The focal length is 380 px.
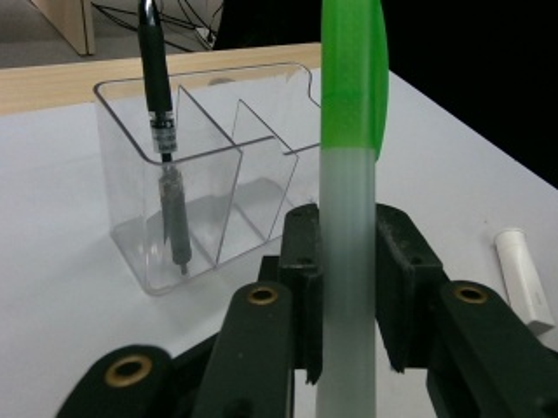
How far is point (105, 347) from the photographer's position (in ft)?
0.653

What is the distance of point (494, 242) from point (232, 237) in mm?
247

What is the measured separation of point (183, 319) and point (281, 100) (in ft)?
0.498

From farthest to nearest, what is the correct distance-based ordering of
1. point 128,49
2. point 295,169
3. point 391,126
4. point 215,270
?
point 128,49, point 391,126, point 215,270, point 295,169

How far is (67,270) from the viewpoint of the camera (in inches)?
8.76

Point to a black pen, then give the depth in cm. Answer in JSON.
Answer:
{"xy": [161, 112], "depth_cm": 19.0}

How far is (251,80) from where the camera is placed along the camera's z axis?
0.762ft

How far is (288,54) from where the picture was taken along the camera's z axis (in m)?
0.551

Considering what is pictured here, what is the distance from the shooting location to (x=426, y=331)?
73 mm

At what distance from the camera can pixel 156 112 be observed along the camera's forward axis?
19.0 cm

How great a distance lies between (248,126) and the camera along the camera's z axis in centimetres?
23.8

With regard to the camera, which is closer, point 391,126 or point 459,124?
point 391,126

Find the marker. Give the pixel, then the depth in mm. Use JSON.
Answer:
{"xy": [347, 216], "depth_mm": 89}

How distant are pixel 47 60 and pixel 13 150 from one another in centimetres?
155.0

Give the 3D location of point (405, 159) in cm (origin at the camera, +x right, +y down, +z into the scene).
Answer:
(13.5, -5.3, 39.2)

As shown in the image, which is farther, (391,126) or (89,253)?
(391,126)

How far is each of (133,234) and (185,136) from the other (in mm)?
59

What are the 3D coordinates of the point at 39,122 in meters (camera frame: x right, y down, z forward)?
(-0.178, -0.065, 0.299)

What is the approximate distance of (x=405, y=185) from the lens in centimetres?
36.1
